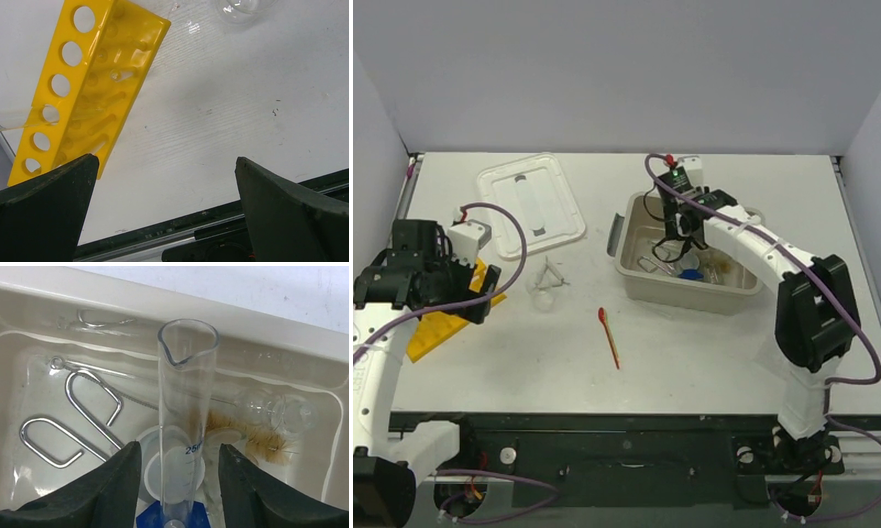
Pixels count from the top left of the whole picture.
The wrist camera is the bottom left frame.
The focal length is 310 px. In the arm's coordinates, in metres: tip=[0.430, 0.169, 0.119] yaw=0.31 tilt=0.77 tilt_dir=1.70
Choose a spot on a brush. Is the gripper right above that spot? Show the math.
Brush: pixel (255, 442)
Spot straight below the gripper: (158, 417)
Gap right in the image: about 0.081 m
Gap up in the image: about -0.022 m
Image right, in the arm's axes = (cos(yaw), sin(yaw)) = (cos(0.31), sin(0.31)) = (0.952, 0.305)
Image up, in the arm's axes = (-sin(yaw), cos(yaw)) = (-0.305, 0.952)
Move = gap right * image right + gap up * image up = 0.081 * (0.952, 0.305) + (-0.022) * (-0.305, 0.952) = (0.084, 0.004) m
Goal = tip + move = (0.430, 0.169) + (0.084, 0.004) = (0.514, 0.173) m
Length of the move = sqrt(0.084^2 + 0.004^2) = 0.084 m
Lined up (within 0.02 m)? 0.084 >= 0.02, so no
